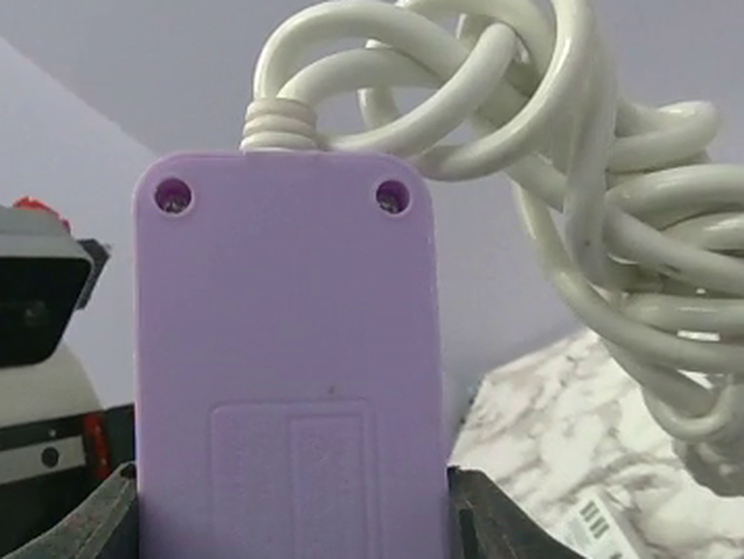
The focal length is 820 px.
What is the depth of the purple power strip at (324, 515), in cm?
12.9
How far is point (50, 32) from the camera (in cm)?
82.0
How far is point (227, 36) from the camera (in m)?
0.736
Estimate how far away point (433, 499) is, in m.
0.131
